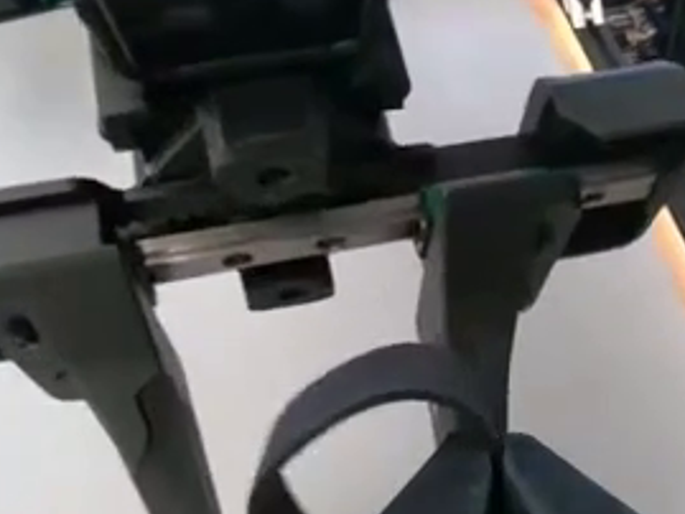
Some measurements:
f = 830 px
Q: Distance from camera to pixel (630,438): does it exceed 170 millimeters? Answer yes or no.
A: yes
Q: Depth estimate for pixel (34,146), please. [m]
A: 0.510
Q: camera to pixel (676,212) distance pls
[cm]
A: 39.5
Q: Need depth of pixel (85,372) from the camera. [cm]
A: 15.1
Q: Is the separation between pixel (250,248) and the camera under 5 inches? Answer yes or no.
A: no
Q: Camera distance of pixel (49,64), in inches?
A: 22.2
